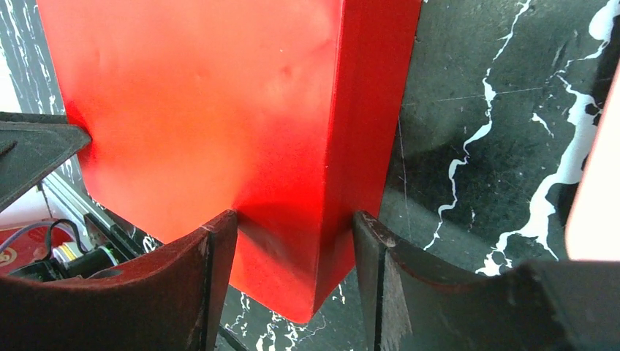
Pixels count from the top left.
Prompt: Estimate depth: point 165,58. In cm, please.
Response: Roughly 13.7 centimetres.

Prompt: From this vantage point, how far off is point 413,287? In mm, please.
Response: Roughly 67 millimetres.

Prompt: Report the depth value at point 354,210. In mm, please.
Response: Roughly 144 millimetres.

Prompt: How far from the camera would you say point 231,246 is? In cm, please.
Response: Roughly 13.8 centimetres.

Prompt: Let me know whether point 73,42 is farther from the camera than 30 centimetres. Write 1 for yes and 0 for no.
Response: 0

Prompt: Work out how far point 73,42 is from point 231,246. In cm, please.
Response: Roughly 15.0 centimetres.

